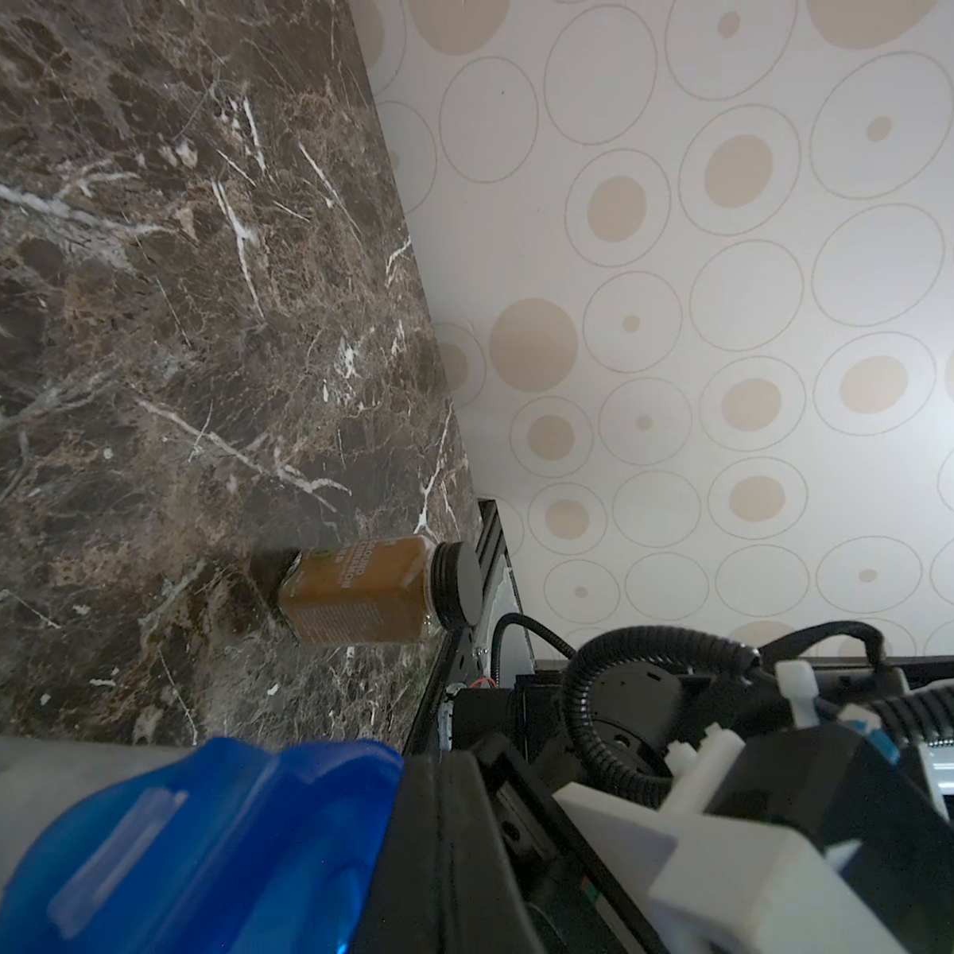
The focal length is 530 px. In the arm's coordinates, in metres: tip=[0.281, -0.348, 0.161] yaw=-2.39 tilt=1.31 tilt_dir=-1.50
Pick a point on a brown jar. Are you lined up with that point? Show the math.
Brown jar: at (364, 591)
Spot straight below the gripper: (367, 775)
Gap right in the image ≈ 0.142 m
Gap up in the image ≈ 0.062 m
Image right, in the arm's axes = (cos(yaw), sin(yaw)) = (cos(-2.39), sin(-2.39)) = (-0.731, -0.683)
Image up, in the arm's axes = (-sin(yaw), cos(yaw)) = (0.683, -0.731)
Move = gap right × image right + gap up × image up = 0.142 × (-0.731, -0.683) + 0.062 × (0.683, -0.731) = (-0.061, -0.142) m
New position = tip + move = (0.281, -0.348) + (-0.061, -0.142) = (0.220, -0.490) m
Length of the move = √((-0.061)² + (-0.142)²) = 0.155 m
Lined up (within 0.02 m)? 0.155 ≥ 0.02, so no
